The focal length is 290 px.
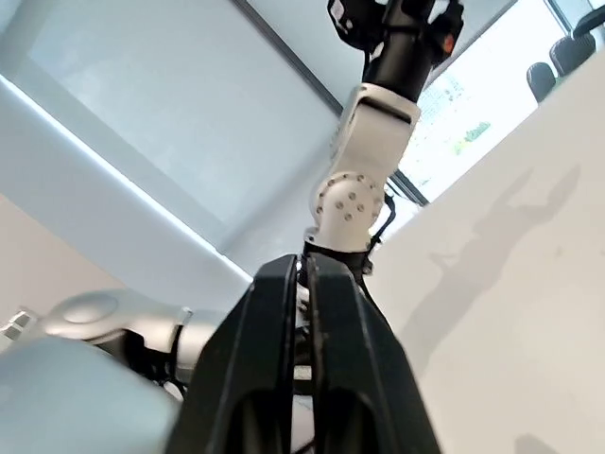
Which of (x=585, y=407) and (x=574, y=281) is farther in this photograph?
(x=574, y=281)

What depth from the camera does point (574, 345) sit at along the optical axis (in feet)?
0.778

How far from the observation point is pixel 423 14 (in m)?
0.231

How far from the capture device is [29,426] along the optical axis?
0.165 meters

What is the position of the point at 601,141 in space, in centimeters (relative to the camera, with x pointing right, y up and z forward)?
(38.5, 13.1, 36.2)

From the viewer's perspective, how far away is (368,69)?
24.9 centimetres

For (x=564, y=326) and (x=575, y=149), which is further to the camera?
(x=575, y=149)

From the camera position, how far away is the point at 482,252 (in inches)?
15.44

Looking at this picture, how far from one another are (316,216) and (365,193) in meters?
0.051

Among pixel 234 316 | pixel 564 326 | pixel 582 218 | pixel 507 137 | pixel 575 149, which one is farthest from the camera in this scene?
pixel 507 137

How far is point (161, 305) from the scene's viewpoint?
0.287 meters

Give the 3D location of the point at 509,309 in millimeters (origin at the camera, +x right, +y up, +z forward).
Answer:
(221, -71, 307)

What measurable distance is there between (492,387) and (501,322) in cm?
7.2

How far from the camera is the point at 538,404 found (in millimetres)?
228

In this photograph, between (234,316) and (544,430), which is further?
(544,430)

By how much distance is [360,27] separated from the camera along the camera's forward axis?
24.1cm

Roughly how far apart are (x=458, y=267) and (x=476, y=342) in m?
0.127

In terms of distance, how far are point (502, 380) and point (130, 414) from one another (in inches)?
12.10

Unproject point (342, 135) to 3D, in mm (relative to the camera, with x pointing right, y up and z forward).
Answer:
(36, 95, 254)

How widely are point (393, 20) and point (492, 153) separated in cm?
42.4

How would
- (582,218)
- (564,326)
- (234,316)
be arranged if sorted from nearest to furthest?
(234,316), (564,326), (582,218)

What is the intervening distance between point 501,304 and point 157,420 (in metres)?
0.346

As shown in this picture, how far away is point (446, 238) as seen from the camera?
47.1 cm
